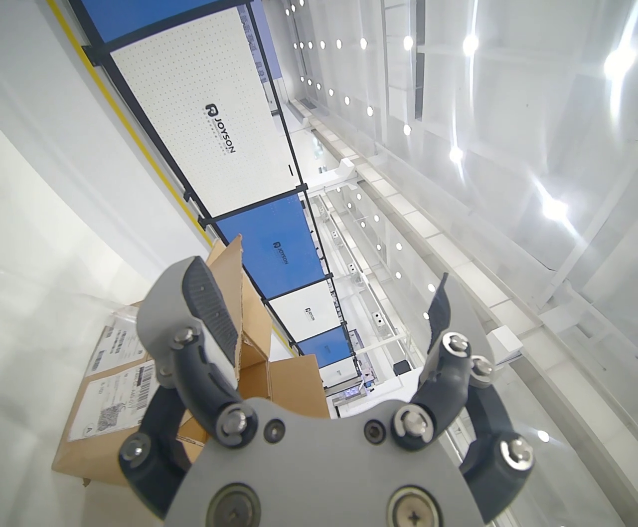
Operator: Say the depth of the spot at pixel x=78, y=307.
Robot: 33 cm
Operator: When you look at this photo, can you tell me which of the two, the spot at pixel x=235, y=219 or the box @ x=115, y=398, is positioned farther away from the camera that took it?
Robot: the spot at pixel x=235, y=219
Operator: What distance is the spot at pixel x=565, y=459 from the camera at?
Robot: 364 cm
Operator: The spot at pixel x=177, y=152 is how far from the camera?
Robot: 205 cm
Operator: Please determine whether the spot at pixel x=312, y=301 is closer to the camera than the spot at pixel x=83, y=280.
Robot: no
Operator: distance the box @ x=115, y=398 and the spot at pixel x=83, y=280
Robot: 23 cm
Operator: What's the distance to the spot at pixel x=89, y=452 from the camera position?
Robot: 21 cm
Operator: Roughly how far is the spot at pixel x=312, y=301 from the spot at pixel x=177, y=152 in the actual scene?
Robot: 265 cm
